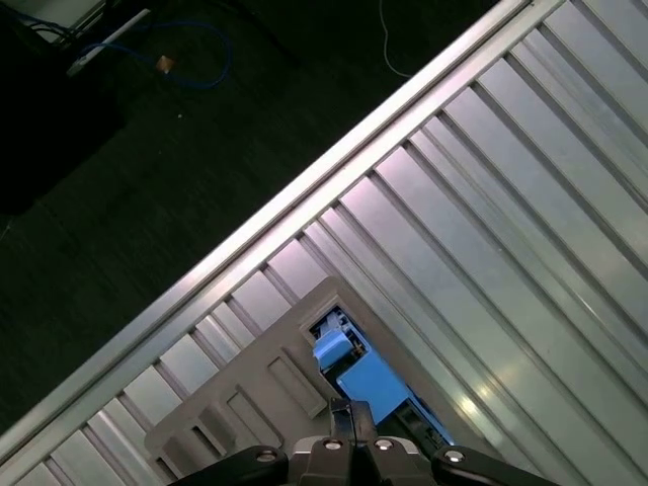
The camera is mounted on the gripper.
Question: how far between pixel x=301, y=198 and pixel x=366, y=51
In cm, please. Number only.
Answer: 104.2

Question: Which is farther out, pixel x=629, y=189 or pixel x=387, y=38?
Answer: pixel x=387, y=38

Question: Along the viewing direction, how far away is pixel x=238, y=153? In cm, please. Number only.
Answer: 118.2

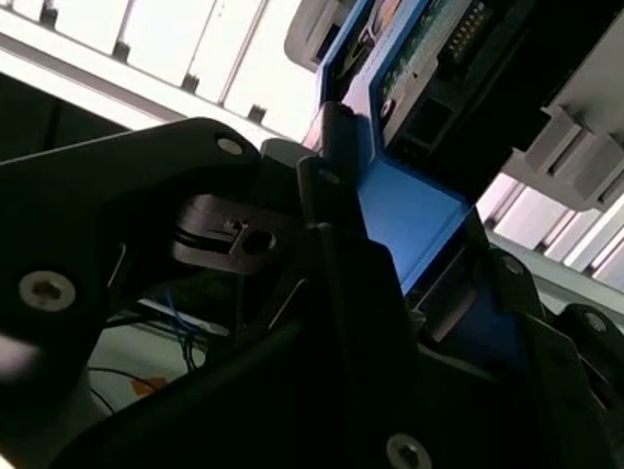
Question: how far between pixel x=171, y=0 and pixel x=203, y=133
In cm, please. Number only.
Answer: 22.8

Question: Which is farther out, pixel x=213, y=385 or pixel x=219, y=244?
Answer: pixel x=219, y=244

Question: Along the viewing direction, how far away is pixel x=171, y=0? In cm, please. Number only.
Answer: 30.9

